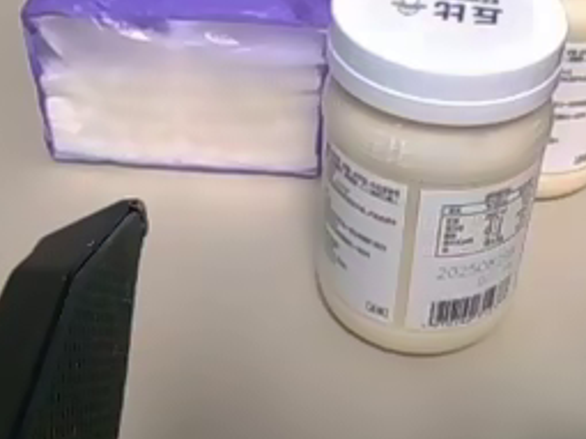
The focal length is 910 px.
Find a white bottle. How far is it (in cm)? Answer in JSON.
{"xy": [444, 42], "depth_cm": 20.1}
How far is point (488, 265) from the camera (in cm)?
22.6
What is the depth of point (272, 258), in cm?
27.1
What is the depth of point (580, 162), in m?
0.287
